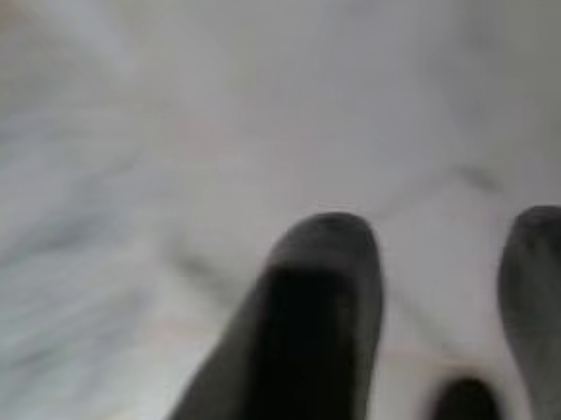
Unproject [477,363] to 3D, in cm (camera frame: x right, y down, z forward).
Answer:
(17.0, 13.3, 66.4)

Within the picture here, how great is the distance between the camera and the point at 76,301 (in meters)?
0.730

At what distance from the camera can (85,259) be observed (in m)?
0.744

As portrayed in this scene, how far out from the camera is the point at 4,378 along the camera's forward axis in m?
0.731

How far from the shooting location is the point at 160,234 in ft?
2.429

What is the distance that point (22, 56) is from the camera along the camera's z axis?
0.837 metres

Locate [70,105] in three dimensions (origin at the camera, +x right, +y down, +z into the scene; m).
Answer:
(-0.209, -0.106, 0.816)

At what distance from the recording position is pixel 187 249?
28.68 inches

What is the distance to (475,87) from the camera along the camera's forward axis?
77.1 cm

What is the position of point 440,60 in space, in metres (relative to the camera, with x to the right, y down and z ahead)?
(0.162, -0.152, 0.779)

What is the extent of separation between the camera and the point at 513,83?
0.767 meters

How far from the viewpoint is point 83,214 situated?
30.17 inches
